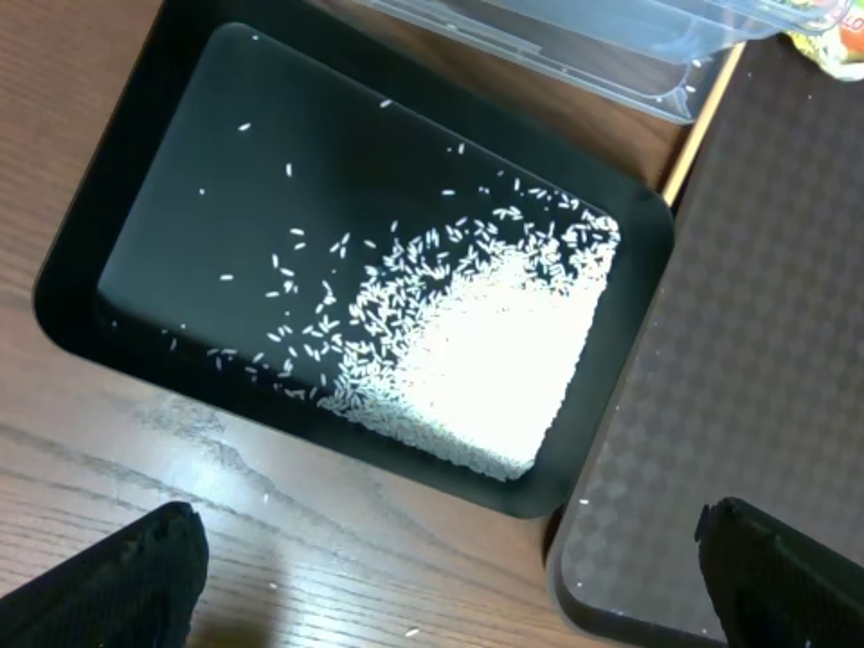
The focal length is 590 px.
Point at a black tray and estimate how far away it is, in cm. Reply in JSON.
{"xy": [107, 315], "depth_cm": 29.2}
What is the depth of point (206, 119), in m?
0.295
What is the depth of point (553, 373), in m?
0.344
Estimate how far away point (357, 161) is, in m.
0.313
